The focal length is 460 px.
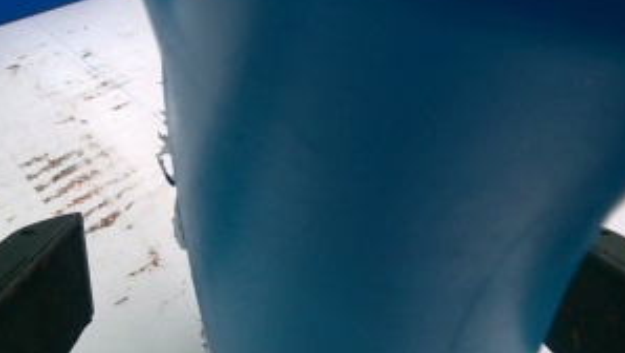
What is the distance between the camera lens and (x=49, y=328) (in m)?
0.073

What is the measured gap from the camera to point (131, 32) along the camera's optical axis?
338mm

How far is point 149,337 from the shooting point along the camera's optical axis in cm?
15.3

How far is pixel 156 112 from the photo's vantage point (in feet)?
0.850

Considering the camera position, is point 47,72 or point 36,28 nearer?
point 47,72

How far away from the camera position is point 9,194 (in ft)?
0.669

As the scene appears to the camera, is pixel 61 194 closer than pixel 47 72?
Yes

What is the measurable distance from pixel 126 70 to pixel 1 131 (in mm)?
88

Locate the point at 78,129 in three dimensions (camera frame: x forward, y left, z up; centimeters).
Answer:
(24.5, 13.2, 2.7)

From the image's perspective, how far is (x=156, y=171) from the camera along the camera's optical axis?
0.220 metres

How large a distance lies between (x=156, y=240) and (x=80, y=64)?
18.1cm

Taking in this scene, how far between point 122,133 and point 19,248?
7.20 inches

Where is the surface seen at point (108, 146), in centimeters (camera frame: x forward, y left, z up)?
(23.4, 10.9, 1.6)

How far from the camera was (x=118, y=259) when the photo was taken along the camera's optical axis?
17.8 centimetres

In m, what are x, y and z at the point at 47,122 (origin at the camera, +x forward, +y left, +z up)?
(0.249, 0.153, 0.031)

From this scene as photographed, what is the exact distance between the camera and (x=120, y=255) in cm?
18.0

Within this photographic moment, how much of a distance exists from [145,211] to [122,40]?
0.185 metres

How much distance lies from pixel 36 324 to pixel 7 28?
1.212 ft

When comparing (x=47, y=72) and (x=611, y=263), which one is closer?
(x=611, y=263)

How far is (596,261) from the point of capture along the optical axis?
7.9cm

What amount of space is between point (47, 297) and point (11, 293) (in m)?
0.011

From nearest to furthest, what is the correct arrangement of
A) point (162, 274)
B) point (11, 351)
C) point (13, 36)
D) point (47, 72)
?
point (11, 351) < point (162, 274) < point (47, 72) < point (13, 36)

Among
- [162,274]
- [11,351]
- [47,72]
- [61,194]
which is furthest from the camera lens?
[47,72]
